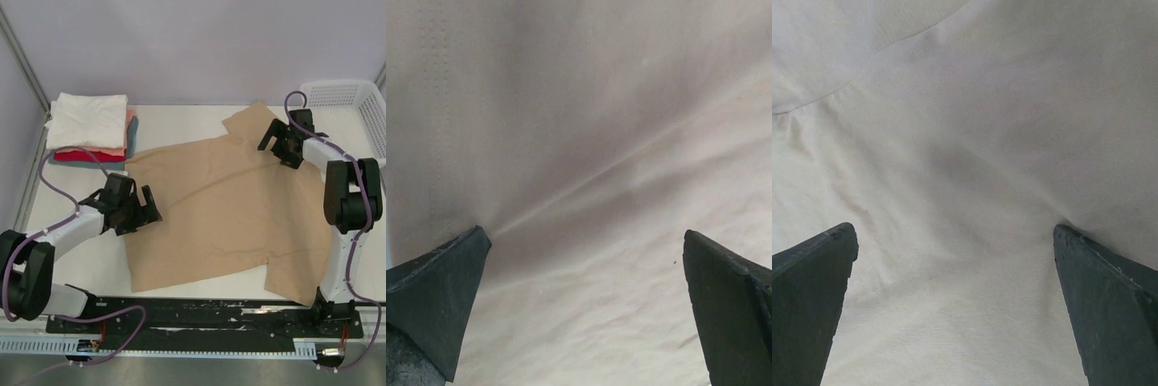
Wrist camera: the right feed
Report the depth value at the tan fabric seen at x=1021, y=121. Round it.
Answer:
Around 14 cm
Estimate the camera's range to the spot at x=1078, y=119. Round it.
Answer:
Around 13 cm
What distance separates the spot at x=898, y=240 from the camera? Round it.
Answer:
Around 19 cm
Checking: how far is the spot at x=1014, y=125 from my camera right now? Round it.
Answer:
Around 15 cm
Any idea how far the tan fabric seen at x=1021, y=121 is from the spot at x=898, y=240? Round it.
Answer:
Around 10 cm
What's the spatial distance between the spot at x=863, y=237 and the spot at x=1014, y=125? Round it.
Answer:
Around 11 cm
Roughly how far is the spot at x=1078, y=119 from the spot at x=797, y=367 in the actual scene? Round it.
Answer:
Around 13 cm
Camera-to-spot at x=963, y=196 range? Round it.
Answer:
Around 17 cm
